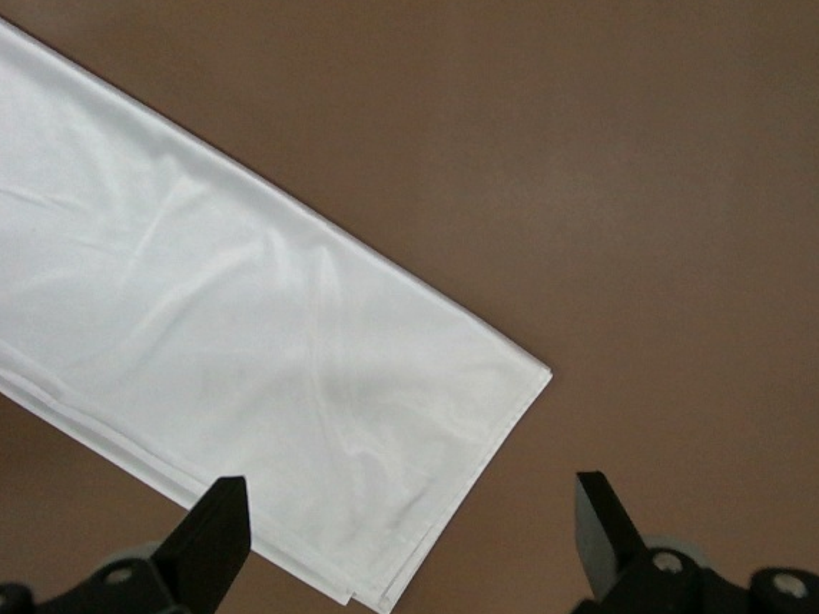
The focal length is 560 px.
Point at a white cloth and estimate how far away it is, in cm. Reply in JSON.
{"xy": [205, 322], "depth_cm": 60.5}
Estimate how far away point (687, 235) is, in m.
0.59
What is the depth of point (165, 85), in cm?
59.5
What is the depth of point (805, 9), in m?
0.57
